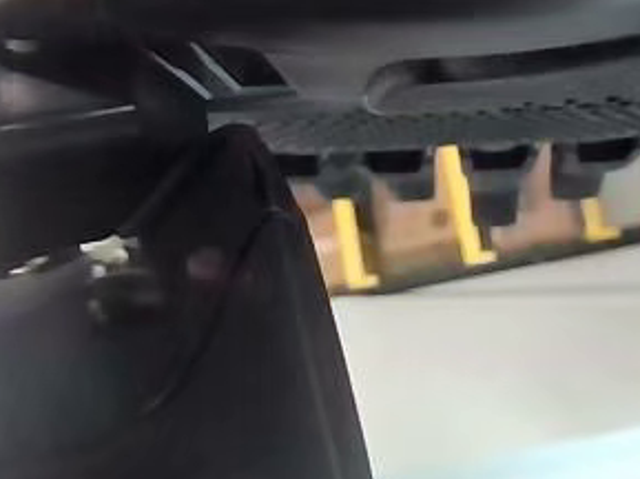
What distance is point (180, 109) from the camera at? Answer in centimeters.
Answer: 6.2 centimeters
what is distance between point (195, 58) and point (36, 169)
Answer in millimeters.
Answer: 17 millimeters
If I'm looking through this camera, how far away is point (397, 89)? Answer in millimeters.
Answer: 69 millimeters
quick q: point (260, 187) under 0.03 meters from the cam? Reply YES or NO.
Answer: NO
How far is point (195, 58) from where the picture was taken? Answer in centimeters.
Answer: 6.2 centimeters
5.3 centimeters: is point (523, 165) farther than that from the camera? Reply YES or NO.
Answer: YES
